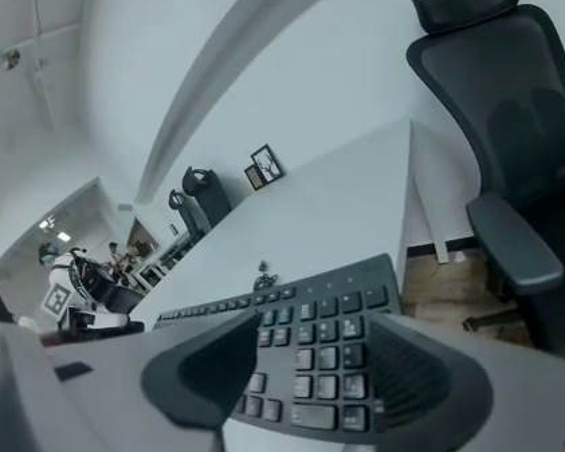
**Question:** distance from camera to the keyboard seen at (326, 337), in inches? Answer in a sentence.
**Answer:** Its depth is about 5.3 inches.

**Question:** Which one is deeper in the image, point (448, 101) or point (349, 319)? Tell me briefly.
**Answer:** Point (448, 101).

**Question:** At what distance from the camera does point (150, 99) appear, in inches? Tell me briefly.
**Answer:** 45.0 inches from the camera.

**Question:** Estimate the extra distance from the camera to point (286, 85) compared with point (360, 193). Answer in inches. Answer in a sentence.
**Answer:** Depth difference is 18.2 inches.

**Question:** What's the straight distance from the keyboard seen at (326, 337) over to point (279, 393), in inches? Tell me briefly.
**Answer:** Close to 2.1 inches.

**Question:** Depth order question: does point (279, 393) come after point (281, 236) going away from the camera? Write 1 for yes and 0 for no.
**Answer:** 0

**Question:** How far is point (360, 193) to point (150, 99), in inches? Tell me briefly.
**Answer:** ~60.0 inches

